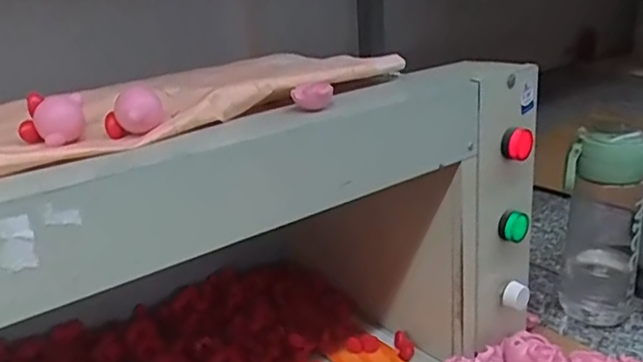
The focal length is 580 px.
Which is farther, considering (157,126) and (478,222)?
(478,222)

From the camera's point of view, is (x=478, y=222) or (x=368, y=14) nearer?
(x=478, y=222)

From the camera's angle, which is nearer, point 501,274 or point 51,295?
point 51,295

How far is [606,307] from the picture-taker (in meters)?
0.63

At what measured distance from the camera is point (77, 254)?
0.29m

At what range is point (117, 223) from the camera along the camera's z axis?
0.985 ft

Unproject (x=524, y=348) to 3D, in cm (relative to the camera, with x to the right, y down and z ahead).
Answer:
(17.1, 14.1, 48.7)

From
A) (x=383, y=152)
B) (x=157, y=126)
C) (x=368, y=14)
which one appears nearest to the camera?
(x=157, y=126)

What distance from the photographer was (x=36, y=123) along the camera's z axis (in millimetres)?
351

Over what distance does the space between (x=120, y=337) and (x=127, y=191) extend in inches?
12.94

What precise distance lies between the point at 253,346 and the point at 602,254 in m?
0.38

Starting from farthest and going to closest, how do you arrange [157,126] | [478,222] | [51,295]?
[478,222], [157,126], [51,295]

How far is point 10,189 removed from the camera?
1.008 ft

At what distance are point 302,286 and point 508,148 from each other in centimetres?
28.8

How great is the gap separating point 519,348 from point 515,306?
0.161 feet

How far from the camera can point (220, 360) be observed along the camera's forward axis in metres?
0.54

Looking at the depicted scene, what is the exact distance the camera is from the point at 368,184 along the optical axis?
1.517 feet

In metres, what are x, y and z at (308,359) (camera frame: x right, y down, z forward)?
(-0.012, 0.172, 0.558)

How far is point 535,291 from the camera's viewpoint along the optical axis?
675mm

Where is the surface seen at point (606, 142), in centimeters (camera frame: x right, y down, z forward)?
(26.3, -3.6, 53.4)

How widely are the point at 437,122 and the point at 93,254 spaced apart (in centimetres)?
27.1

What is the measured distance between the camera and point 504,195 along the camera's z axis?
0.50m

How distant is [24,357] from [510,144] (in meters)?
0.48
